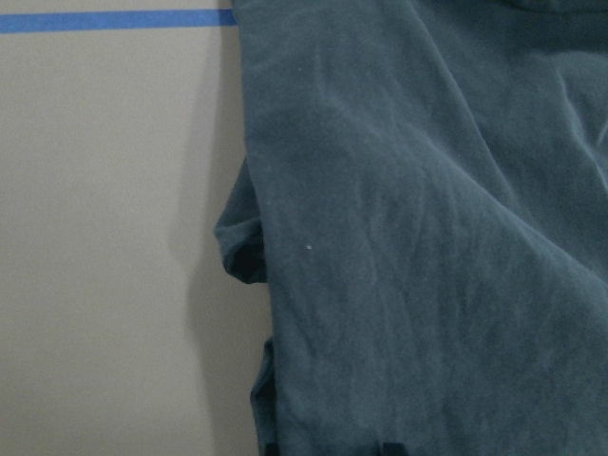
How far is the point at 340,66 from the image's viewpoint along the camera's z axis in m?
0.190

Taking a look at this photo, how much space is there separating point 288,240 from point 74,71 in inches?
4.95

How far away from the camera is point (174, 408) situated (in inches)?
6.37

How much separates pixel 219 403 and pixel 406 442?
0.070 metres

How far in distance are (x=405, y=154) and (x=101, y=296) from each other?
0.130m

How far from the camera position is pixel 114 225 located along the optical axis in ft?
0.580

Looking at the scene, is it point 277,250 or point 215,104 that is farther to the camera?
point 215,104

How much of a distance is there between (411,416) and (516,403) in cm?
4.5

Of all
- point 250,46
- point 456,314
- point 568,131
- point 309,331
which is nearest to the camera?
point 309,331

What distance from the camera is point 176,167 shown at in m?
0.190

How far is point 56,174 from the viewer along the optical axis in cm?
17.8

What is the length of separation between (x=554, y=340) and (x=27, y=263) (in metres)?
0.208

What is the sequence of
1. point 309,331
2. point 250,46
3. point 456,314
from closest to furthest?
1. point 309,331
2. point 456,314
3. point 250,46

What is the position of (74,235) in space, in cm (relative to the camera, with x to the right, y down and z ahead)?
(-9.0, 0.2, 17.3)

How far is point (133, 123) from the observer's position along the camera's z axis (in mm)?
192

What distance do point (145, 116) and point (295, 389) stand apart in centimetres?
13.2

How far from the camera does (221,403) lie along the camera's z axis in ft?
0.543

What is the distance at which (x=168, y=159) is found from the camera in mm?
190

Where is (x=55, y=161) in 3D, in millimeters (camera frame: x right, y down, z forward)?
(-101, -28, 180)

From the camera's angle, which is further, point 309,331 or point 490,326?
point 490,326

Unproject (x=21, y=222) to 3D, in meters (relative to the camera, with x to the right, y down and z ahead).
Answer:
(-0.109, -0.003, 0.170)

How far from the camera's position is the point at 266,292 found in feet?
0.597

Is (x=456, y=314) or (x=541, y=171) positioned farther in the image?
(x=541, y=171)
